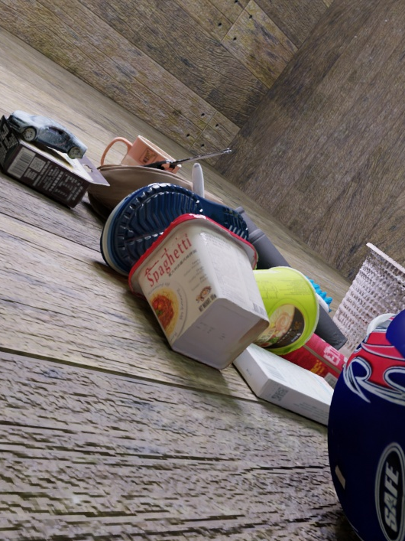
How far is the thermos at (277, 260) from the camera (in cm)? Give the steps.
Opposite edges: (235, 209), (339, 329)
Real size across the view ~ 22.8 cm
Size in pixels = sqrt((339 - 235)**2 + (329 - 209)**2) = 159 px
Focal length ~ 700 px
Distance from the camera = focal length * real size / size in pixels = 700 * 22.8 / 159 = 100.4 cm
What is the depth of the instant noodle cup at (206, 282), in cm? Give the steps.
Opposite edges: (156, 239), (256, 338)
Real size across the view ~ 14.4 cm
Size in pixels = sqrt((256 - 156)**2 + (338 - 239)**2) = 141 px
Distance from the camera = focal length * real size / size in pixels = 700 * 14.4 / 141 = 71.5 cm
